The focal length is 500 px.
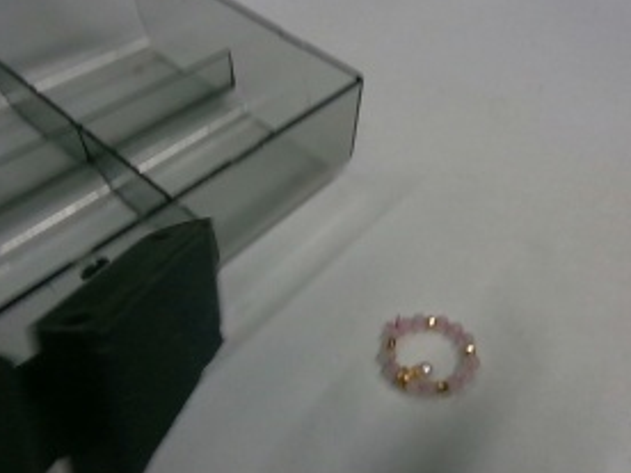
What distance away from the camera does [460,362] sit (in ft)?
0.466

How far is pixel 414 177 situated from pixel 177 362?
0.128m

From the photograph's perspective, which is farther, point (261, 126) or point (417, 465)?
point (261, 126)

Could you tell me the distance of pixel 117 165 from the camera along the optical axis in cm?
15.5

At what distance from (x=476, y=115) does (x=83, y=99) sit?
6.30 inches

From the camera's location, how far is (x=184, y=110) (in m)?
0.198

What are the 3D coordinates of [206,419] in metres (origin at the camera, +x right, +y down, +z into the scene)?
(-0.027, 0.047, 0.133)

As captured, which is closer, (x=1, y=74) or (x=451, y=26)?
(x=1, y=74)

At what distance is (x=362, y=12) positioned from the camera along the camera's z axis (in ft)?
0.851

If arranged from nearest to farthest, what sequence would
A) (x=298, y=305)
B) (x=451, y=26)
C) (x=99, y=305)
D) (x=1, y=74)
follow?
(x=99, y=305), (x=298, y=305), (x=1, y=74), (x=451, y=26)

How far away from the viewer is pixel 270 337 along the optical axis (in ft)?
0.482

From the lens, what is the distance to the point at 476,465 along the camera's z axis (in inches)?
4.93

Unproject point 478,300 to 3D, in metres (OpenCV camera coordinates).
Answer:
(0.053, 0.021, 0.155)

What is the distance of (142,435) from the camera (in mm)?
74

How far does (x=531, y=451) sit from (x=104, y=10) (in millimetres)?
222

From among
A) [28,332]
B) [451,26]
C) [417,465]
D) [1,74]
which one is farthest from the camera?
[451,26]

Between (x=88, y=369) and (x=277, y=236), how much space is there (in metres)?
0.105

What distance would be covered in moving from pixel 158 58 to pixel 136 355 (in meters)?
0.181

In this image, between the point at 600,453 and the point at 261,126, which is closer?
the point at 600,453

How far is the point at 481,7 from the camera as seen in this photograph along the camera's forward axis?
269 millimetres

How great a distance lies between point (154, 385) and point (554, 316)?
0.125 meters

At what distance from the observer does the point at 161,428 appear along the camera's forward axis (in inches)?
3.07

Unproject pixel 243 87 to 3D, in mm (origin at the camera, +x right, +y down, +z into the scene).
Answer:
(-27, -57, 195)
